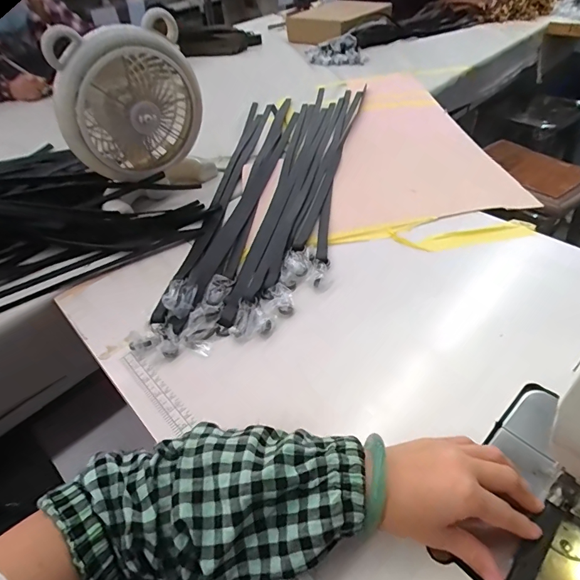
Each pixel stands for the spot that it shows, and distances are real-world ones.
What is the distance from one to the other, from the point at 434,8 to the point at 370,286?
1450 mm

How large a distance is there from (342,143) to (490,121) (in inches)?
38.06

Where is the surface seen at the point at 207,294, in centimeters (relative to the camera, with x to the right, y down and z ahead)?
(-10.4, 0.5, 50.4)

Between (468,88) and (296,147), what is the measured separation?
1.899ft

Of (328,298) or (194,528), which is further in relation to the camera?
(328,298)

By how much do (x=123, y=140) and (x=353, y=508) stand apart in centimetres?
62.4

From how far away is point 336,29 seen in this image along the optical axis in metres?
1.251

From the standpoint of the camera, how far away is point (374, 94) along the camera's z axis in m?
0.942

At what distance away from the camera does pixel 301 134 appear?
0.832 meters

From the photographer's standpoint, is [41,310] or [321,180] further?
[321,180]

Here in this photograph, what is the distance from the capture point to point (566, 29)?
3.944 feet

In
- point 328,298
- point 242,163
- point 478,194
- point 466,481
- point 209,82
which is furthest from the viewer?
point 209,82

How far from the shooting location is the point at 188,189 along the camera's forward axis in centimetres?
71.0

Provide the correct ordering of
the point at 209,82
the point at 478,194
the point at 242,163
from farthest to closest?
the point at 209,82 > the point at 242,163 > the point at 478,194

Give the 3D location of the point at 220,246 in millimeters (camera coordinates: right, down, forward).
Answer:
(-101, -64, 582)

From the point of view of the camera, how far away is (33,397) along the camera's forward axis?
1.918ft

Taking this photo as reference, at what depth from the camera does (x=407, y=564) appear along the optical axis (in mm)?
297

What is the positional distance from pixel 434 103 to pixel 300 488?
86.0cm

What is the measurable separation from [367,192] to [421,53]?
755mm

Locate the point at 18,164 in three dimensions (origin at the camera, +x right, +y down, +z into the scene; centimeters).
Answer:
(-52.0, -24.1, 76.8)

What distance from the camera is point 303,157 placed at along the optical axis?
74.5cm

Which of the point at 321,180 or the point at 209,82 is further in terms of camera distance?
the point at 209,82

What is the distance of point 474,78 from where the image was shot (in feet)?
3.411
